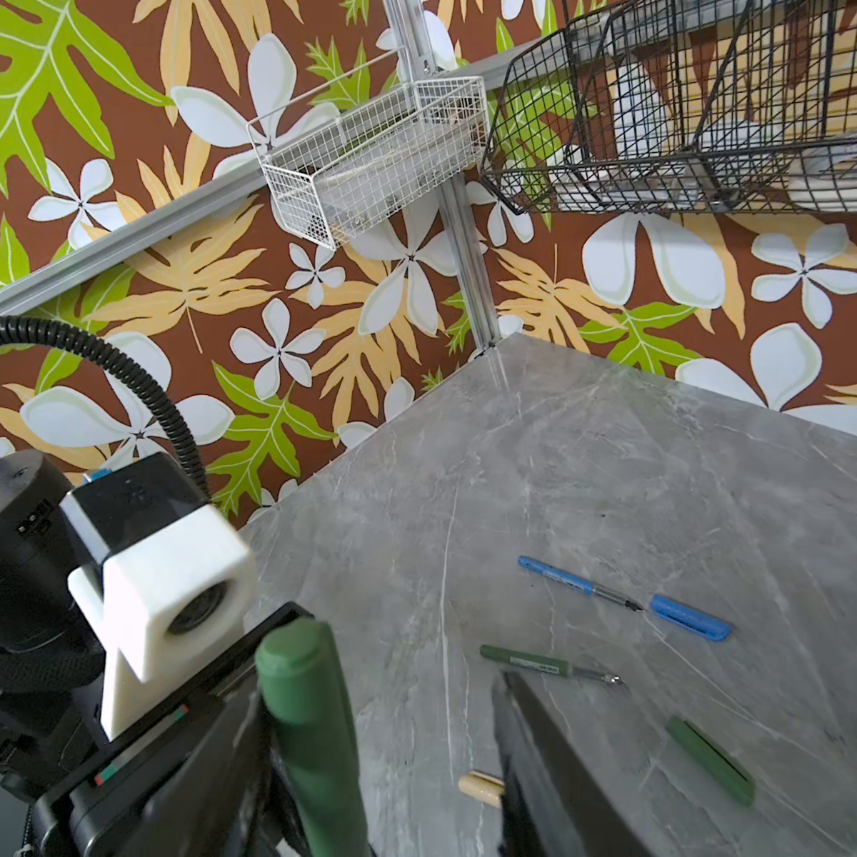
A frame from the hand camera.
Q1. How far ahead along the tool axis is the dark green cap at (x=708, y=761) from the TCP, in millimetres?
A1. 143 millimetres ahead.

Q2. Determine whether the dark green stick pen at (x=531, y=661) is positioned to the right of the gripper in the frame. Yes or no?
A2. Yes.

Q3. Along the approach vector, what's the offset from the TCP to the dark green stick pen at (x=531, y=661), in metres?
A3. Looks like 0.239 metres.

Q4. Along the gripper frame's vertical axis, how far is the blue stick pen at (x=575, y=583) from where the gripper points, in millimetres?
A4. The up/down offset of the blue stick pen at (x=575, y=583) from the tool axis, in the end effector's frame, is 252 millimetres down.

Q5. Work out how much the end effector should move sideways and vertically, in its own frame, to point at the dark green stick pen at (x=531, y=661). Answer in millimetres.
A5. It's 139 millimetres to the right and 282 millimetres down.

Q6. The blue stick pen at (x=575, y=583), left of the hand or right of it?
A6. Right.

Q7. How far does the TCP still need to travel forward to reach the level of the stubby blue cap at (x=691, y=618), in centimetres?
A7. 23.7 centimetres from the fingertips.

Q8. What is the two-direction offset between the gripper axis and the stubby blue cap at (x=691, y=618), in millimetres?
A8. The in-plane displacement from the gripper axis to the stubby blue cap at (x=691, y=618) amounts to 266 millimetres to the right and 229 millimetres down.

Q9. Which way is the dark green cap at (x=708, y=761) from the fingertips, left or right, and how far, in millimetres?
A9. I'd say 232 millimetres to the right.

